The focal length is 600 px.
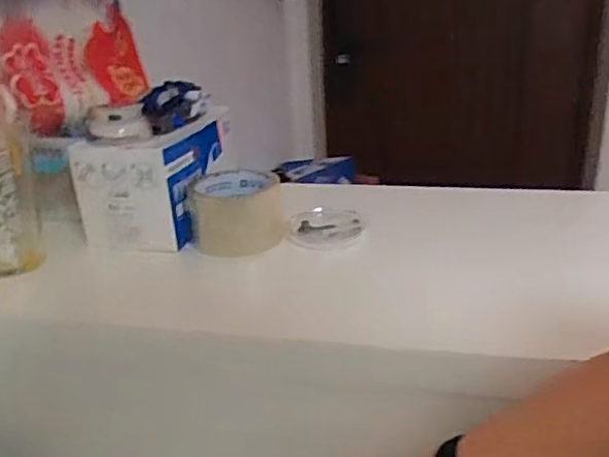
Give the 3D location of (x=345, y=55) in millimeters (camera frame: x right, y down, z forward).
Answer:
(148, -618, 2134)

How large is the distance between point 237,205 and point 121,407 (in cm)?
21.2

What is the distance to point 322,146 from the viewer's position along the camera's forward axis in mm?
2296

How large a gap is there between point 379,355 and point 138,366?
22.3cm

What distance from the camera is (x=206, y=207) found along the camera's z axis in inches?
22.84

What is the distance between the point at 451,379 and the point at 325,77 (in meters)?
1.777

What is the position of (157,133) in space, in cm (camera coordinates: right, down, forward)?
(-15.7, -10.1, 64.6)

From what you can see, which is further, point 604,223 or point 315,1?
point 315,1

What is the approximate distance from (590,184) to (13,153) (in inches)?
66.61

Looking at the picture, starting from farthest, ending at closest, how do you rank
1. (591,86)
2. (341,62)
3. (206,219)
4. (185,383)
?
(341,62)
(591,86)
(206,219)
(185,383)

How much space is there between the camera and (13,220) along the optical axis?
60.1cm

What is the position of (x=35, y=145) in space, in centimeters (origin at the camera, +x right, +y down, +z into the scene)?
(-28.5, -8.8, 64.4)

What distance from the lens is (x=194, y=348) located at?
51.0cm

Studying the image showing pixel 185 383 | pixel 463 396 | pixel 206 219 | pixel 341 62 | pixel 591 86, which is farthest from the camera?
pixel 341 62

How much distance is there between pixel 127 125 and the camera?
586mm

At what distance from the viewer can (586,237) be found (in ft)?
2.282

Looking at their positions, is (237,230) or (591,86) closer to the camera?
(237,230)

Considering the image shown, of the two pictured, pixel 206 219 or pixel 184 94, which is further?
pixel 184 94

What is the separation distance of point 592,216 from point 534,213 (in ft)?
0.217

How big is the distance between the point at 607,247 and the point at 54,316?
1.970ft

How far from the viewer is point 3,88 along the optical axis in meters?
0.605

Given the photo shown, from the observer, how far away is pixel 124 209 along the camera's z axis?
1.933 feet

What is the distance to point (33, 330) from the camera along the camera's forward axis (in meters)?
0.523
